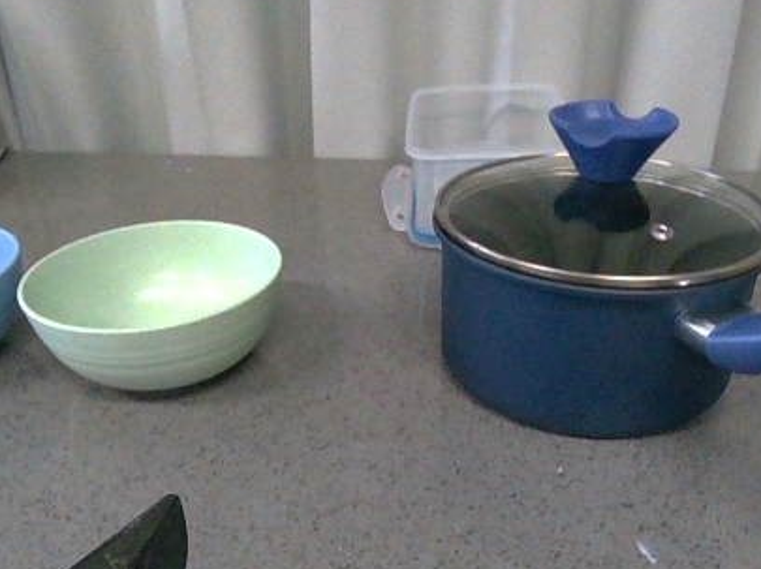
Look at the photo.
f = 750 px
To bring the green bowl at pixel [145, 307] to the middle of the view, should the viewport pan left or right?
Left.
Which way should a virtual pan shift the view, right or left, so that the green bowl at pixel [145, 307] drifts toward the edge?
Right.
